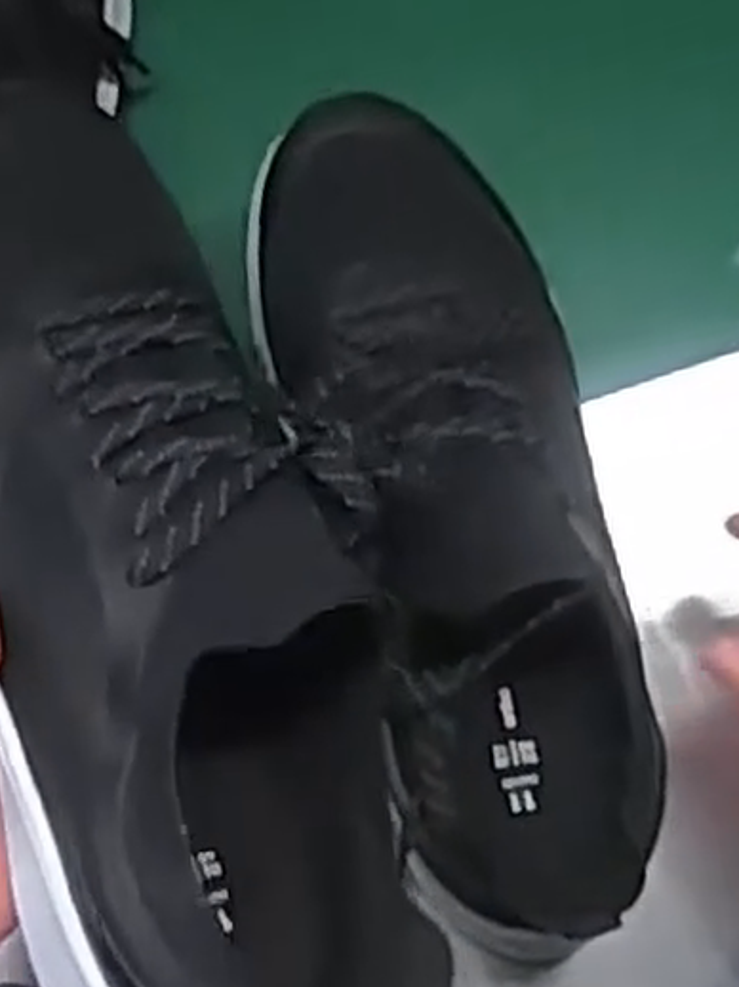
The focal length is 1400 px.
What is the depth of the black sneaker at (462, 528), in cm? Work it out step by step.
Edge pixels: (331, 97), (581, 948)
Actual size across the line of sight: about 29.6 cm
Size in pixels = sqrt((581 - 331)^2 + (948 - 97)^2) = 887 px
Distance from the camera = focal length * actual size / size in pixels = 1400 * 29.6 / 887 = 46.7 cm
